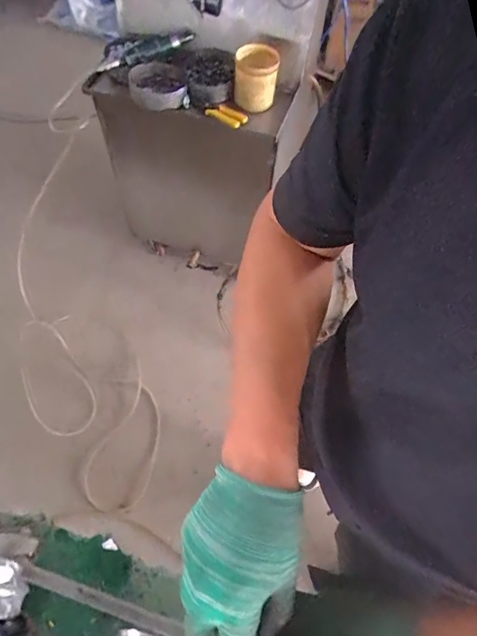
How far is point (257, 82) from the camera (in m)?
0.965
